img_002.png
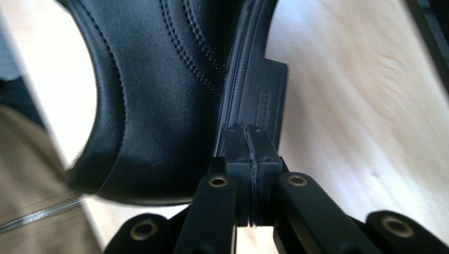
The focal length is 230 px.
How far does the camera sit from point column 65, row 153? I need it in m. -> 0.204
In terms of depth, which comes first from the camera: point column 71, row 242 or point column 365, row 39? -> point column 365, row 39
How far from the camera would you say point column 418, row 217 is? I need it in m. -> 0.188
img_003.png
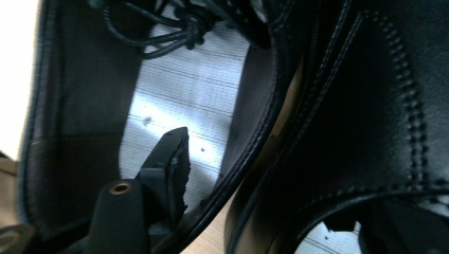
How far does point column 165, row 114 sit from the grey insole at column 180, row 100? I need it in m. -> 0.015
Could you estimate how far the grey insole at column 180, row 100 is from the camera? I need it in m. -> 0.155
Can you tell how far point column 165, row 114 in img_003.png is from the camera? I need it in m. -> 0.158
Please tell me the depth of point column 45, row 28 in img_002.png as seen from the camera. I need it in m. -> 0.200
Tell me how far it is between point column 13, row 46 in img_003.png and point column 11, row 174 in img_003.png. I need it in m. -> 0.105
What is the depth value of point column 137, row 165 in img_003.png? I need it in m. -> 0.162
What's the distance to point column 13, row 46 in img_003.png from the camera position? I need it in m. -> 0.176
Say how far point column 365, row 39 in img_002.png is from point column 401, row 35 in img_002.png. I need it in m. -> 0.028
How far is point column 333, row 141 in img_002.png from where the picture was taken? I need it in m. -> 0.189
